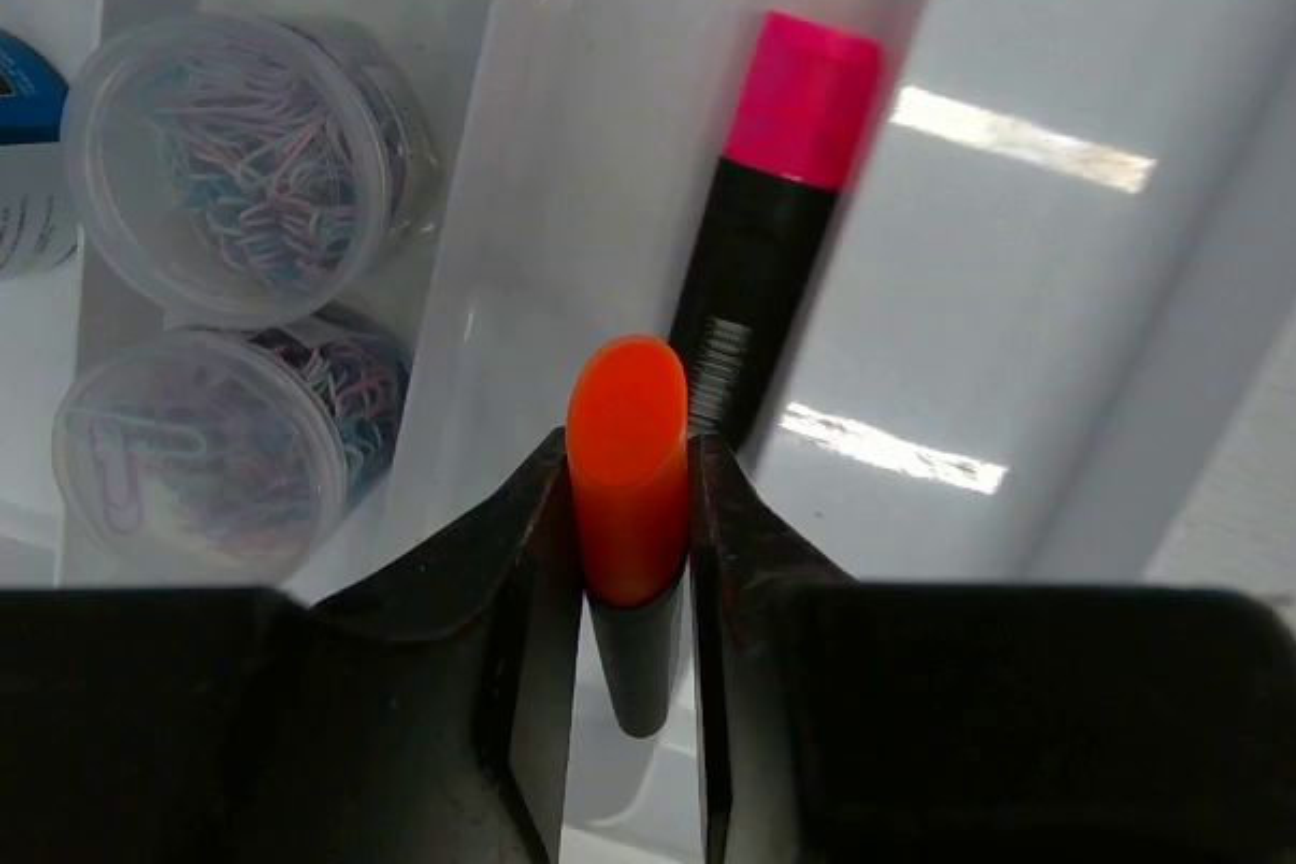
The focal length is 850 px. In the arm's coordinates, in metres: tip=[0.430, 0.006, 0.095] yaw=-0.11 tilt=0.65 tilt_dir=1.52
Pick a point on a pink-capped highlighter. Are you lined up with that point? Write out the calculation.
Pink-capped highlighter: at (813, 74)
Where the gripper would land if it went straight down: (641, 451)
Error right in the image ≈ 0.033 m
Error up in the image ≈ 0.067 m
Image right, in the arm's axes = (cos(yaw), sin(yaw)) = (cos(-0.11), sin(-0.11)) = (0.994, -0.110)
Image up, in the arm's axes = (-sin(yaw), cos(yaw)) = (0.110, 0.994)
Move = error right × image right + error up × image up = 0.033 × (0.994, -0.110) + 0.067 × (0.110, 0.994) = (0.040, 0.063) m
Target = tip + move = (0.430, 0.006) + (0.040, 0.063) = (0.470, 0.069) m
Length of the move = √(0.040² + 0.063²) = 0.075 m
Lined up (within 0.02 m)? 0.075 ≥ 0.02, so no
